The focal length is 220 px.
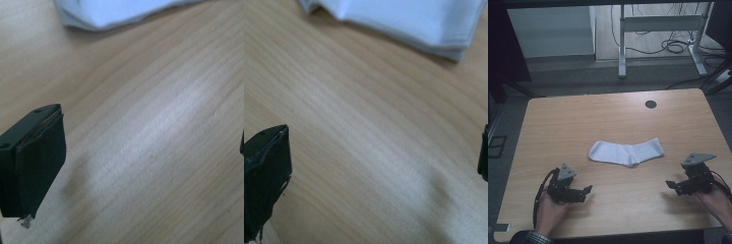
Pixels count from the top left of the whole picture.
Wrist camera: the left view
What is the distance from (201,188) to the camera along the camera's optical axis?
116 millimetres

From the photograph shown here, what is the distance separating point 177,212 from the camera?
0.111 metres

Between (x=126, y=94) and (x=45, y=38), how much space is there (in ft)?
0.251

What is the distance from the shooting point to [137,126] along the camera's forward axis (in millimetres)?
133

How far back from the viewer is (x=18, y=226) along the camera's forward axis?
0.110m

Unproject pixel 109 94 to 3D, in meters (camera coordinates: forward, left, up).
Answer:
(0.143, 0.008, 0.018)

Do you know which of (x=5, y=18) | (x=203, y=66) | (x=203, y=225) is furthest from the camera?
(x=5, y=18)

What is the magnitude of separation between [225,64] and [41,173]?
5.49 inches

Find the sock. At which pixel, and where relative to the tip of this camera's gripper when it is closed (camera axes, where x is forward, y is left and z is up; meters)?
[111, 13], offset (0.055, 0.026, 0.083)

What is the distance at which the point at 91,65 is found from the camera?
154mm

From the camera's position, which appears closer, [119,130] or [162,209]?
[162,209]

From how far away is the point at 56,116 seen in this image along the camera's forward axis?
0.094 meters

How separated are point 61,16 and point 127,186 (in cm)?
12.8

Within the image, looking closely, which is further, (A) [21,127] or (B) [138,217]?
(B) [138,217]

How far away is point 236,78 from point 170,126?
0.062 meters

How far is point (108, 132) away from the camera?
13.1 centimetres

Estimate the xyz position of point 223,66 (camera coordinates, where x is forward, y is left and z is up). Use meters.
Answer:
(0.153, -0.073, 0.040)

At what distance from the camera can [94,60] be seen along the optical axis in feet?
0.510
